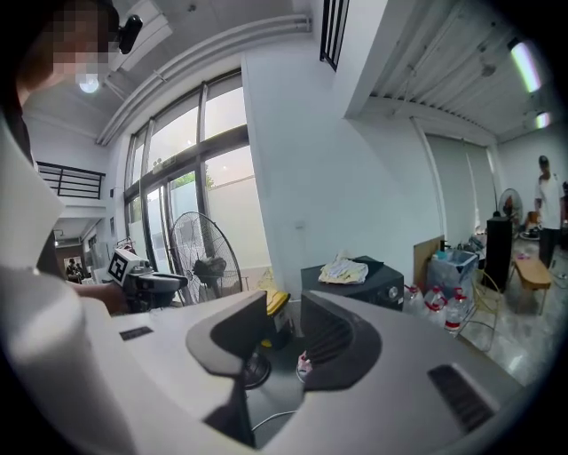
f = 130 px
Is the point at x=240, y=169 more remote from the camera than the point at x=325, y=183? Answer: yes
Measure the straight-line distance from the point at x=325, y=183 to the point at x=373, y=160. Spell it out. Answer: sixty-five centimetres
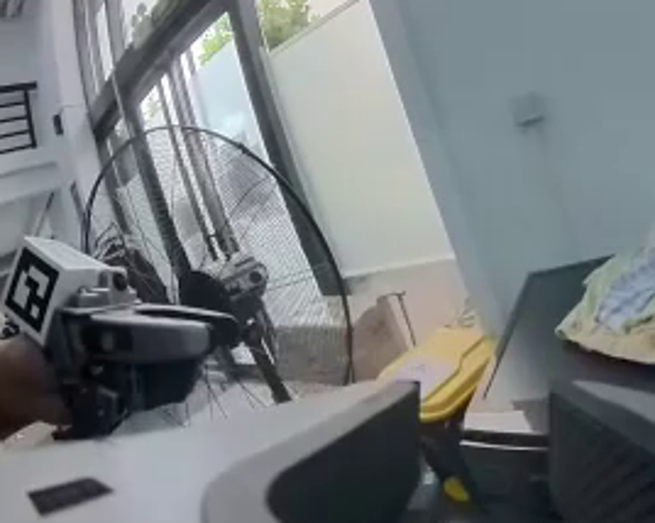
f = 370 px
Is the point at x=626, y=140 more remote from the camera than the point at x=272, y=216? Answer: no
Measure the straight-line distance from the point at x=468, y=123 to the point at x=316, y=265. Spell it out. Answer: one hundred thirty centimetres
